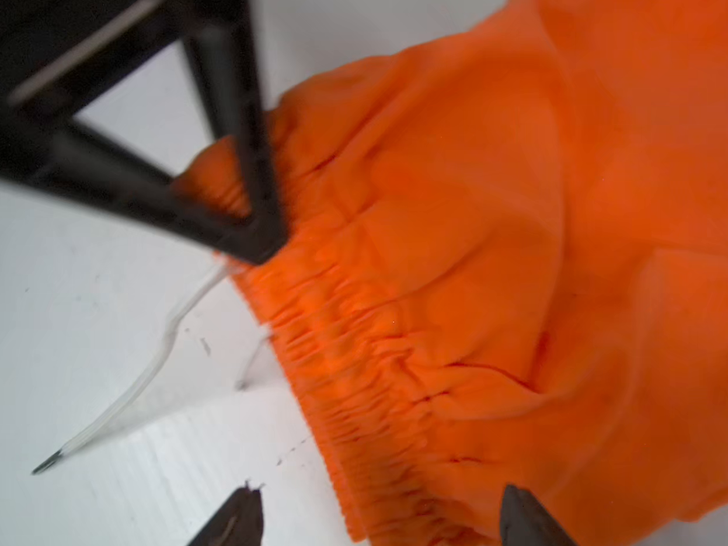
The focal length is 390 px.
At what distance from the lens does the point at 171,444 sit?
18.8 cm

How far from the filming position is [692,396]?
0.556 ft

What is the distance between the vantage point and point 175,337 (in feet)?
0.677

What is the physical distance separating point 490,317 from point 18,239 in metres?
0.260

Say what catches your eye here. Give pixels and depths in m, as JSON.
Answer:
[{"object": "drawstring", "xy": [150, 374], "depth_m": 0.200}]

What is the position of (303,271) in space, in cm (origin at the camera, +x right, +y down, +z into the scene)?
(-2.0, 0.0, 13.4)

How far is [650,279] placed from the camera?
7.23 inches

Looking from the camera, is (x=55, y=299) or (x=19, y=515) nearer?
(x=19, y=515)

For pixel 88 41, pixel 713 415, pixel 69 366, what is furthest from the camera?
pixel 69 366

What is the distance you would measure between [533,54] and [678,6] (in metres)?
0.141

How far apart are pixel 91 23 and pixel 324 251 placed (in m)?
0.080

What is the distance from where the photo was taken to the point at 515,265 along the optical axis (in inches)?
5.79

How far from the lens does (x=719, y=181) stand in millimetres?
200

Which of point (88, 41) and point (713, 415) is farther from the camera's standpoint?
point (713, 415)

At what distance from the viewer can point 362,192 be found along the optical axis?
137 mm

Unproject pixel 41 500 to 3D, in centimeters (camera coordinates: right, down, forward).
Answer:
(-14.9, 9.9, 18.1)

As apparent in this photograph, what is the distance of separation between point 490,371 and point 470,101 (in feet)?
0.329

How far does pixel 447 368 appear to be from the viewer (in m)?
0.139
